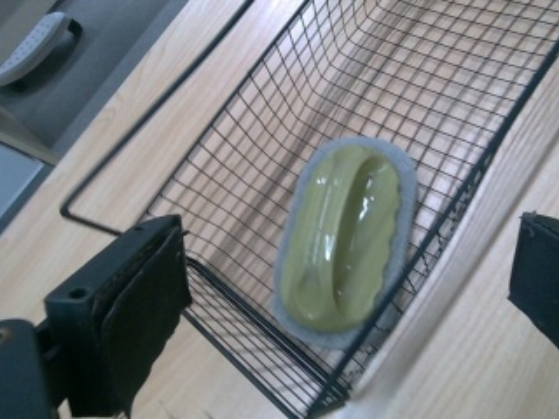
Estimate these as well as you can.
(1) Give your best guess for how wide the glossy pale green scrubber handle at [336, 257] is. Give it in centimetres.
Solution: 5.7 centimetres
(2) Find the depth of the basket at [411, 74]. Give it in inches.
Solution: 11.1 inches
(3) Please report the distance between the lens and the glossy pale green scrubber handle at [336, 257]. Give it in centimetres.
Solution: 20.6 centimetres
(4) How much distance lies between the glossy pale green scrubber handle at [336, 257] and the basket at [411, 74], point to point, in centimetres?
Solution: 16.1 centimetres
